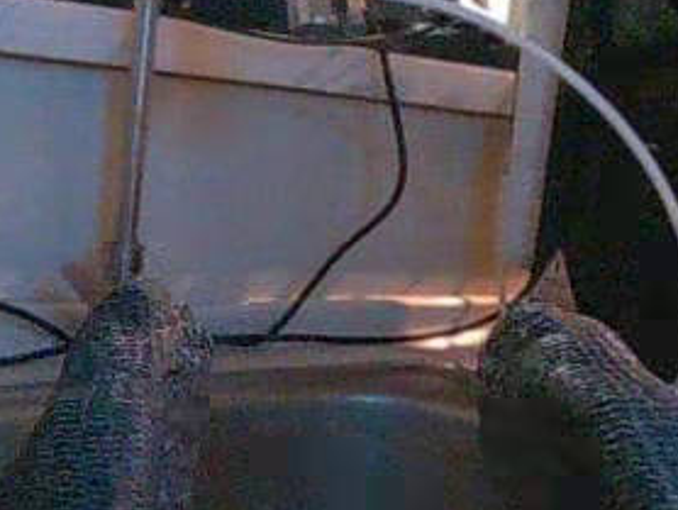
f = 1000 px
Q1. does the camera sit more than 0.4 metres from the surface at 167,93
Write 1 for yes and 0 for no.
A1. 1

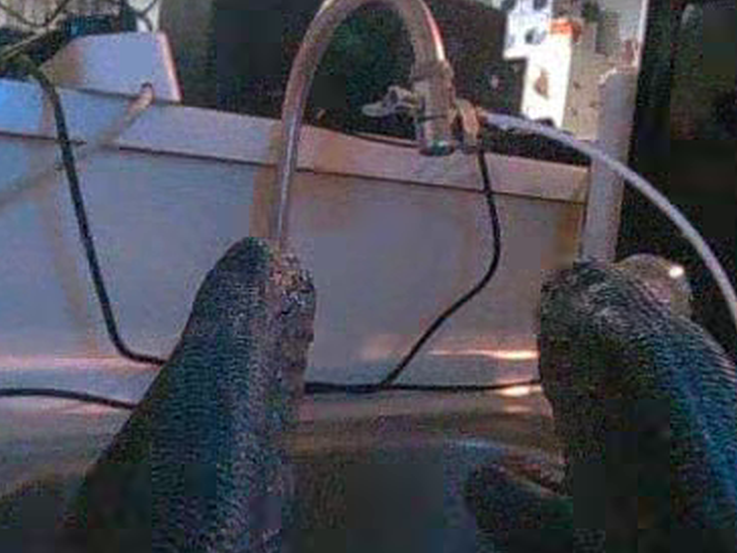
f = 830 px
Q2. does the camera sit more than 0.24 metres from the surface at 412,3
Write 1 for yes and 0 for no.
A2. 1

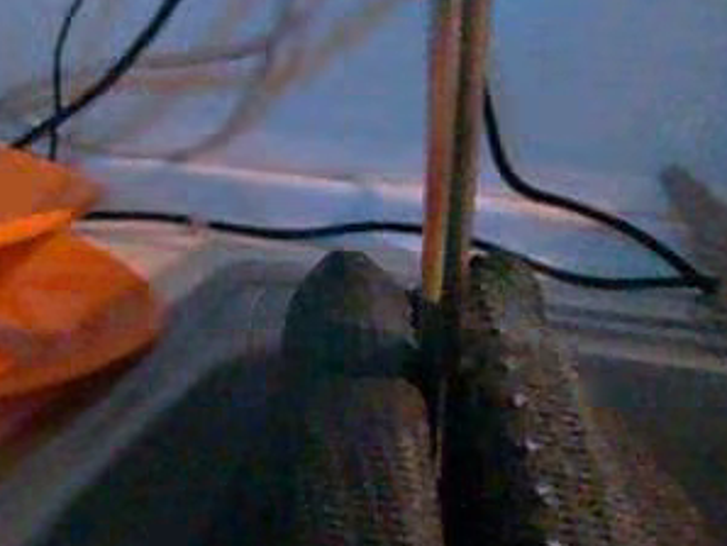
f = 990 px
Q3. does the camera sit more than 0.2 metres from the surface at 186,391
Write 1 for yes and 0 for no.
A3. 1

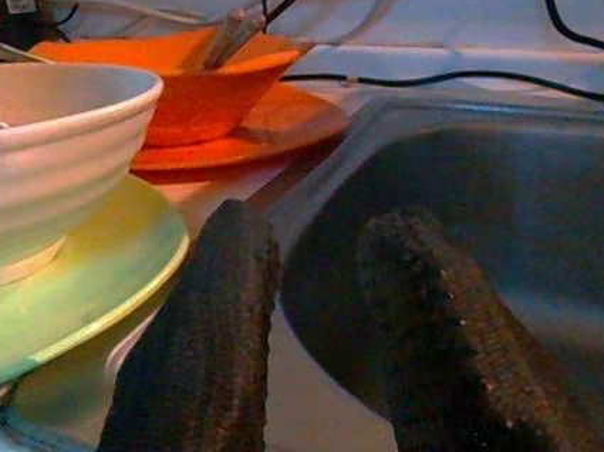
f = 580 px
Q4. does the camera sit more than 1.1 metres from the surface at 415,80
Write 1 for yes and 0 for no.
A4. 0

